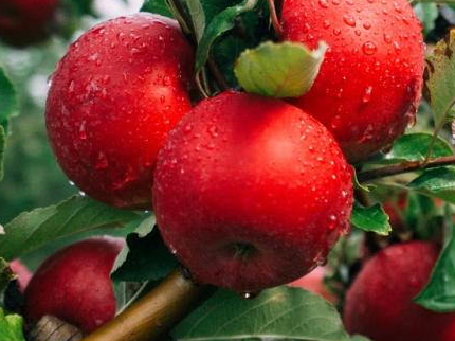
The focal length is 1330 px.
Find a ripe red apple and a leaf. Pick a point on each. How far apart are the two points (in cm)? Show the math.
Ripe red apple: at (357, 52), depth ≈ 51.8 cm
Leaf: at (265, 319), depth ≈ 57.8 cm
Gap in the image plane ≈ 11.9 cm
Depth gap = 57.8 − 51.8 = 6.0 cm
Distance = √(gap in the image plane² + depth gap²) = √(11.9² + 6.0²) = 13.3 cm
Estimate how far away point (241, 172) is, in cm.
47.4
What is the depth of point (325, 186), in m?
0.485
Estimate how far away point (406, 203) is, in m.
0.751
